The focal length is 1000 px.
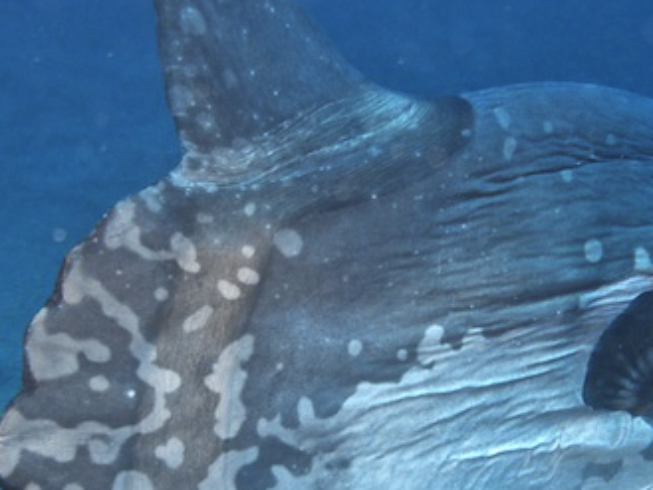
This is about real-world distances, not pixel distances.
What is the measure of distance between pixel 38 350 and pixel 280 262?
567 millimetres

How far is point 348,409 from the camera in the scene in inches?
91.4

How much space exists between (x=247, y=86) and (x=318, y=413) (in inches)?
32.7

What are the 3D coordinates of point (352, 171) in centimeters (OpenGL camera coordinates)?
(7, 17, -247)

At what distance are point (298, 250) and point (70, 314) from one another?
20.8 inches

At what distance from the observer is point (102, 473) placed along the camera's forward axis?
2233mm

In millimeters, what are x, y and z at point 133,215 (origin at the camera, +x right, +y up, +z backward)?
(-429, 62, -2305)

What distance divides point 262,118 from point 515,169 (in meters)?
0.64

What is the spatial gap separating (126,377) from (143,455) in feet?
0.60

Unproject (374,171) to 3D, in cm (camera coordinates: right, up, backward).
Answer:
(12, 18, -247)

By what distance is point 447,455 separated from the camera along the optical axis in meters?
2.36

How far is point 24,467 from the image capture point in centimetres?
220

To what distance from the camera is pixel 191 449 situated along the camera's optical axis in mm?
2285

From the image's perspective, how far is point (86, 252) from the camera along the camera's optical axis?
224cm

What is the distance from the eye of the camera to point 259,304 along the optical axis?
7.61 ft

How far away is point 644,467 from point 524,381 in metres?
0.37

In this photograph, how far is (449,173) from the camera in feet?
8.04

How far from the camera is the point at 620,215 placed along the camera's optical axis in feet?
8.15
